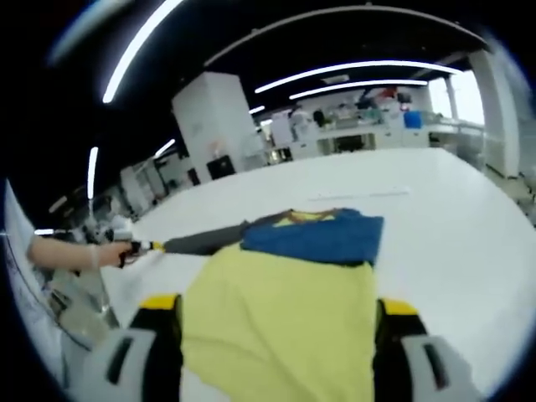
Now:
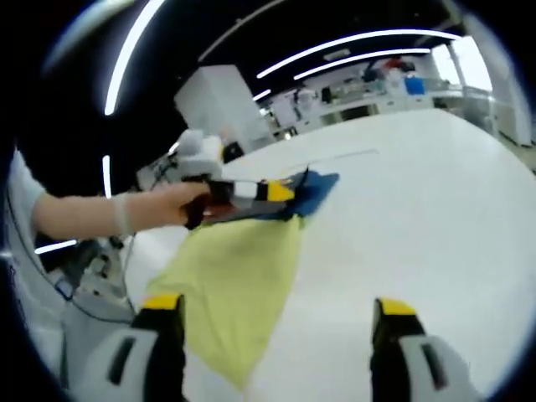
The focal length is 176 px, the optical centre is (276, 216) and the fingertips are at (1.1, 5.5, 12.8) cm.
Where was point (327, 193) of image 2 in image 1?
[380, 237]
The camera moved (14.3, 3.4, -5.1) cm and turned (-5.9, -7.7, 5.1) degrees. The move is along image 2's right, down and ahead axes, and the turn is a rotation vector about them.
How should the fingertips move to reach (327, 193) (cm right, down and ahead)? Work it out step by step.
In image 1: (380, 237)
Lens distortion: too large to triangulate
Depth by eye ≈ 31.1 cm
Right of the camera ≈ 9.3 cm
Down from the camera ≈ -4.1 cm
From the fingertips = (right, down, depth) − fingertips = (9.3, -4.1, 31.1) − (1.1, 5.5, 12.8) = (8.2, -9.6, 18.3) cm
Between the fingers? no
